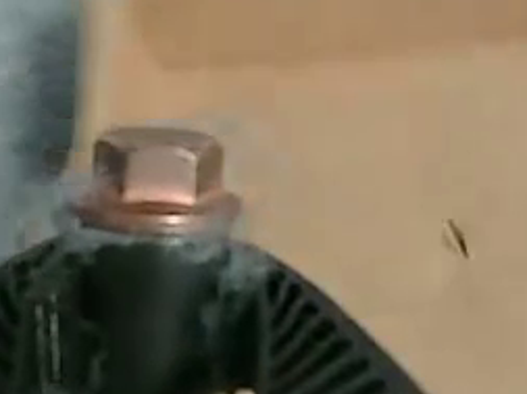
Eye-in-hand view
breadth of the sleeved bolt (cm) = 1.7
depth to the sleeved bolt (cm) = 11.4
